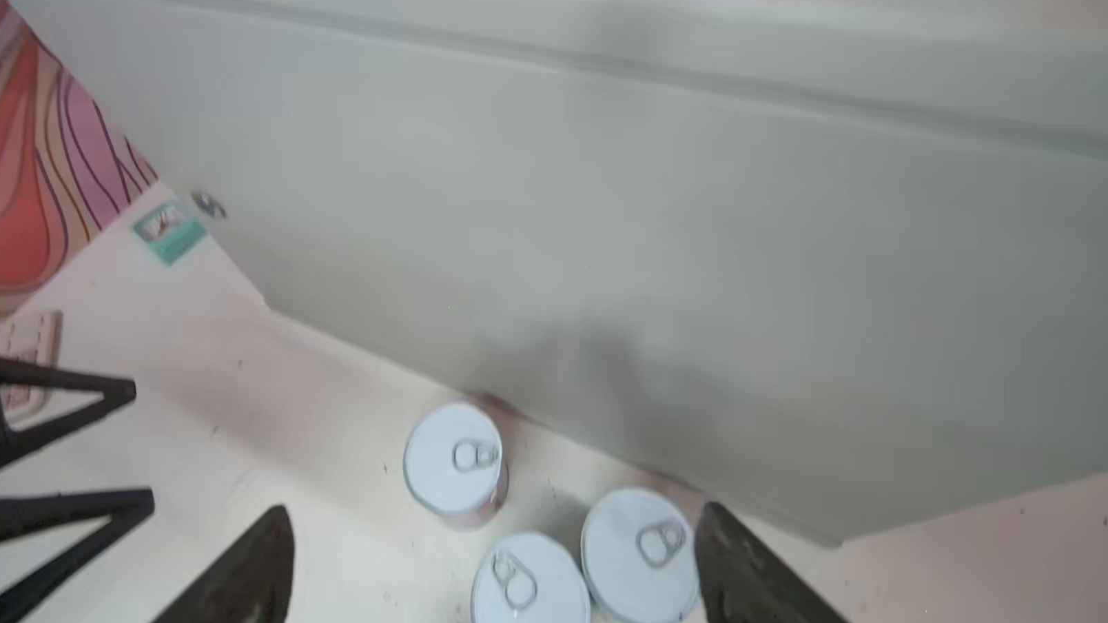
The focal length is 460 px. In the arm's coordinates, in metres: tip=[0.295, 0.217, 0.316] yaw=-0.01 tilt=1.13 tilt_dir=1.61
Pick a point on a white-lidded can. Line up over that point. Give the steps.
White-lidded can: pixel (455, 471)
Spot straight below the gripper: (522, 606)
Offset right in the picture ≈ -0.044 m
Offset up in the picture ≈ 0.077 m
Picture right, in the arm's axes = (cos(yaw), sin(yaw)) = (cos(-0.01), sin(-0.01)) = (1.000, -0.010)
Picture up, in the arm's axes = (-sin(yaw), cos(yaw)) = (0.010, 1.000)
Move = offset right × picture right + offset up × picture up = -0.044 × (1.000, -0.010) + 0.077 × (0.010, 1.000) = (-0.043, 0.077) m
Target = tip + move = (0.295, 0.217) + (-0.043, 0.077) = (0.252, 0.294) m
Length of the move = √((-0.043)² + 0.077²) = 0.088 m
Lined up already (within 0.02 m)? 0.088 ≥ 0.02, so no
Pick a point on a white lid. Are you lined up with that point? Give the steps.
White lid: pixel (529, 588)
Spot straight below the gripper: (522, 606)
Offset right in the picture ≈ 0.005 m
Offset up in the picture ≈ 0.008 m
Picture right, in the arm's axes = (cos(yaw), sin(yaw)) = (cos(-0.01), sin(-0.01)) = (1.000, -0.010)
Picture up, in the arm's axes = (-sin(yaw), cos(yaw)) = (0.010, 1.000)
Move = offset right × picture right + offset up × picture up = 0.005 × (1.000, -0.010) + 0.008 × (0.010, 1.000) = (0.005, 0.008) m
Target = tip + move = (0.295, 0.217) + (0.005, 0.008) = (0.300, 0.225) m
Length of the move = √(0.005² + 0.008²) = 0.009 m
Lined up (within 0.02 m)? 0.009 < 0.02, so yes
